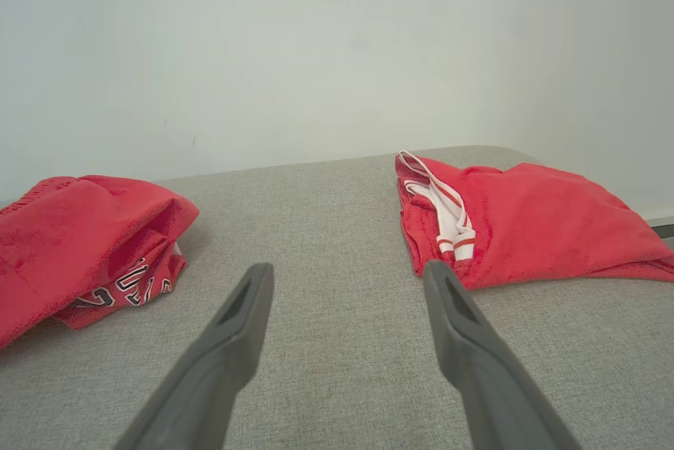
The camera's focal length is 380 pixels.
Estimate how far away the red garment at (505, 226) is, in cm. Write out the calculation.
Actual span ~ 20.2 cm
Edge pixels: (401, 216), (662, 241)
Apparent span = sqrt((662 - 401)**2 + (241 - 216)**2) = 262 px
Distance from the camera = focal length * actual span / apparent span = 380 * 20.2 / 262 = 29.3 cm
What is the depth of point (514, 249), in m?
0.263
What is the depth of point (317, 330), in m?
0.241
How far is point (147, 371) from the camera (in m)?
0.222
